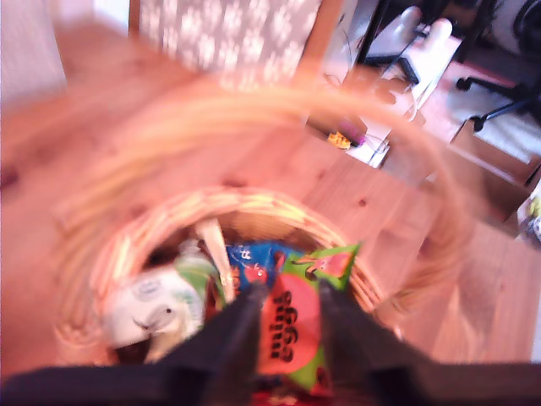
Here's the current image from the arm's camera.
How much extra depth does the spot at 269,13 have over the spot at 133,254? 250mm
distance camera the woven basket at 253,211 276mm
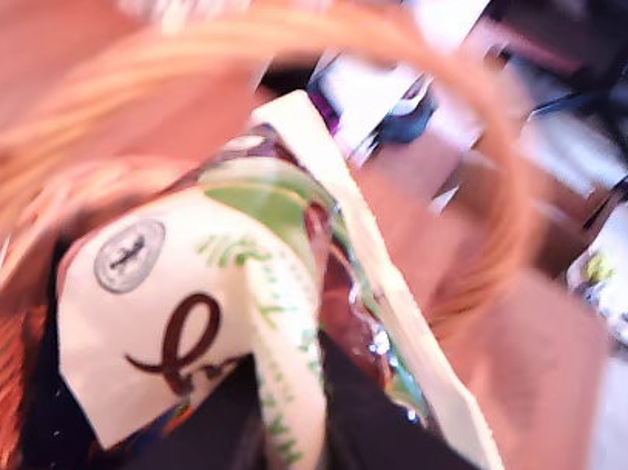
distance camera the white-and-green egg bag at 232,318 110mm
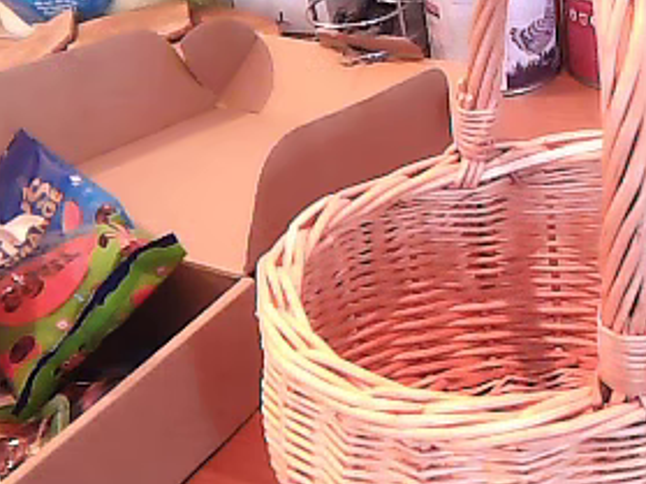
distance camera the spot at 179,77 650mm
